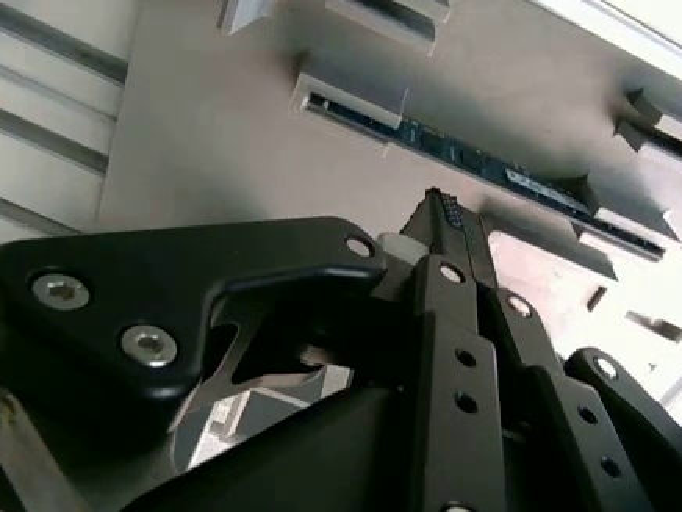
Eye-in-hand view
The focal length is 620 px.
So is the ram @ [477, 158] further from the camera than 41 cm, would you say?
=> No
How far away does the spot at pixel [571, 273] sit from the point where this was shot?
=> ~23.5 cm
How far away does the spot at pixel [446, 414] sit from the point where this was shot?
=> ~8.0 cm
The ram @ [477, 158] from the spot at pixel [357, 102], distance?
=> ~4.8 cm
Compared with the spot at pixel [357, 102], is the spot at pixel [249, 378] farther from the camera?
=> No
